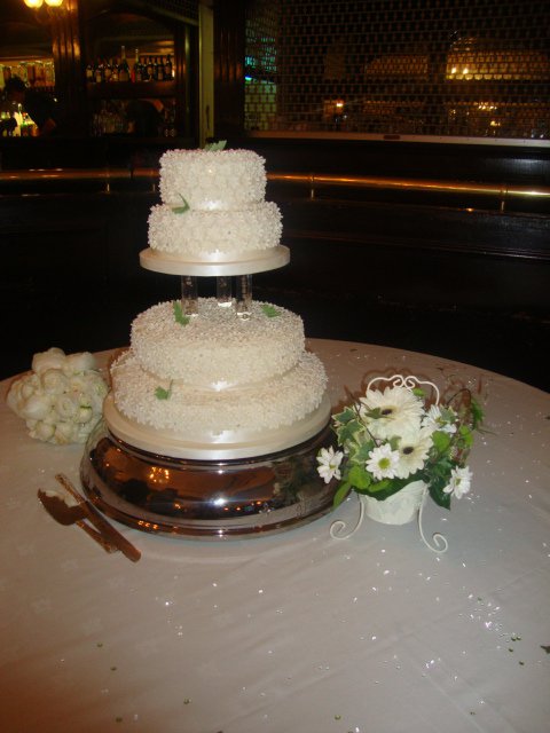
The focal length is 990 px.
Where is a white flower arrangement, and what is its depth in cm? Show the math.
Location: (402, 442)
Edges: (317, 458), (478, 427)
Apparent size = sqrt((478 - 317)^2 + (458 - 427)^2) = 164 px
Physical size: about 22.6 cm
Depth = focal length * physical size / apparent size = 990 * 22.6 / 164 = 136.4 cm
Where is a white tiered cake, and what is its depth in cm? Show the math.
Location: (212, 370)
Edges: (212, 531), (219, 150)
Apparent size = sqrt((219 - 212)^2 + (531 - 150)^2) = 381 px
Physical size: about 55.4 cm
Depth = focal length * physical size / apparent size = 990 * 55.4 / 381 = 144.0 cm
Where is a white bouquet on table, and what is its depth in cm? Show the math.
Location: (60, 396)
Edges: (31, 436), (89, 353)
Apparent size = sqrt((89 - 31)^2 + (436 - 353)^2) = 101 px
Physical size: about 16.8 cm
Depth = focal length * physical size / apparent size = 990 * 16.8 / 101 = 164.7 cm
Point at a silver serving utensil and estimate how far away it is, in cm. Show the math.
Location: (100, 521)
Edges: (56, 474), (136, 561)
Apparent size = sqrt((136 - 56)^2 + (561 - 474)^2) = 118 px
Physical size: about 16.5 cm
Depth = focal length * physical size / apparent size = 990 * 16.5 / 118 = 138.4 cm
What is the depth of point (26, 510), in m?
1.428
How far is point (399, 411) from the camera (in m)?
1.375
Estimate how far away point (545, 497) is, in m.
1.499
